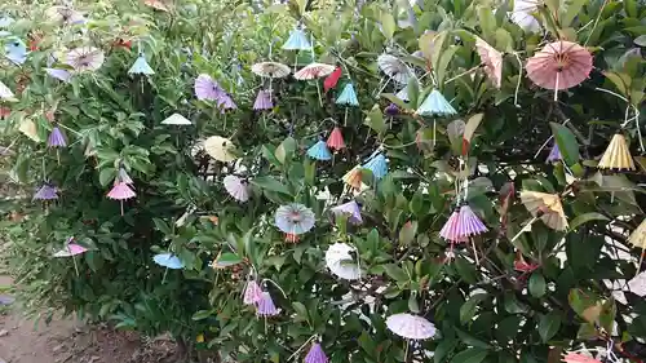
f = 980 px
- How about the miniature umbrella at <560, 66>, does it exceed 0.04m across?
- yes
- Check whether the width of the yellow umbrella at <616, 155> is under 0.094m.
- yes
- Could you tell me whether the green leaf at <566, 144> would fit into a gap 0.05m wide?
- yes
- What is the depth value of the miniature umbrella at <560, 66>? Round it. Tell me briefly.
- Approximately 1.4m.
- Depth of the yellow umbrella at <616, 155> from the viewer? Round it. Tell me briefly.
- The depth is 1.4m.
